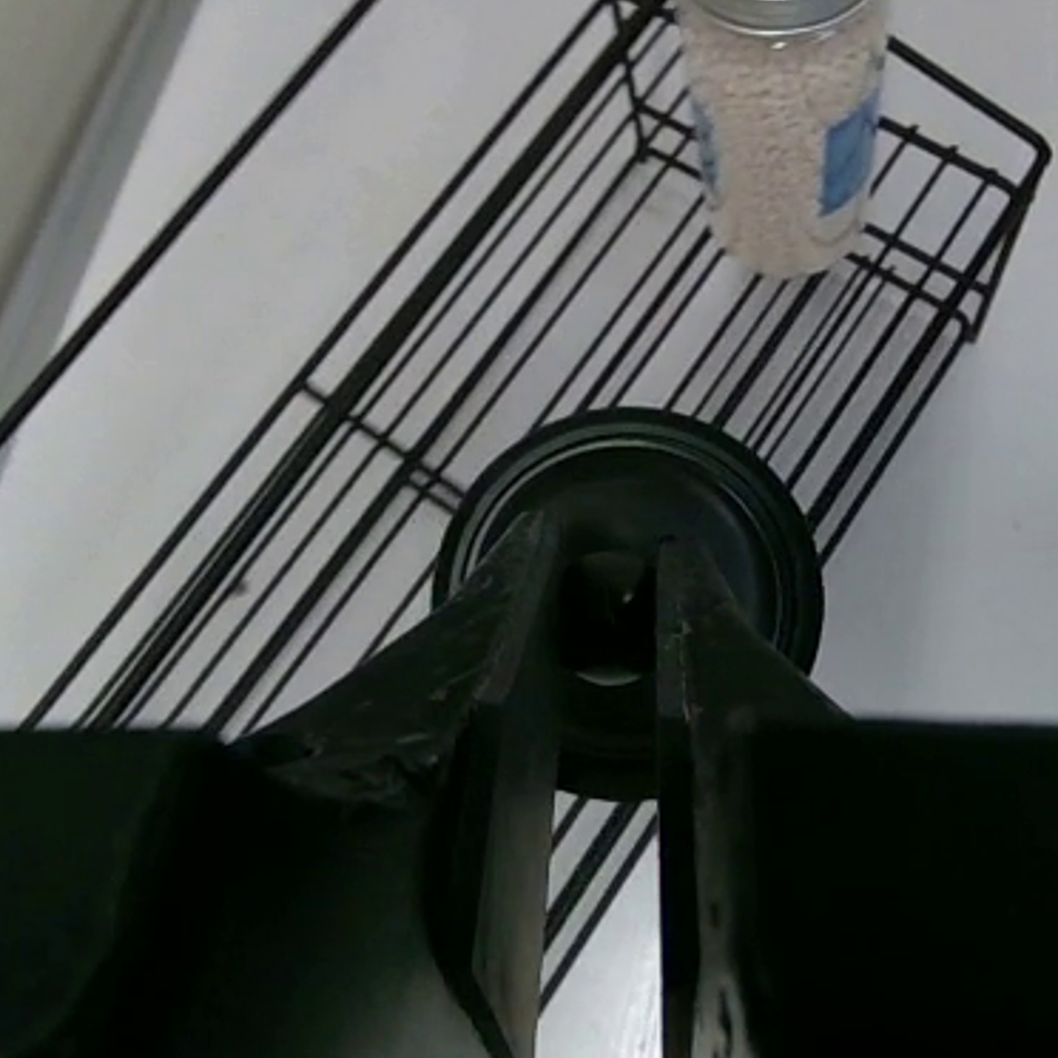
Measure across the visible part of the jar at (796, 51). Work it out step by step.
True size ≈ 5.5 cm
Edge pixels: (684, 51), (883, 51)
Size in the image = 883 - 684 = 199 px
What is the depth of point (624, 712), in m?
0.164
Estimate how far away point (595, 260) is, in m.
0.574
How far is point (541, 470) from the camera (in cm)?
17.8
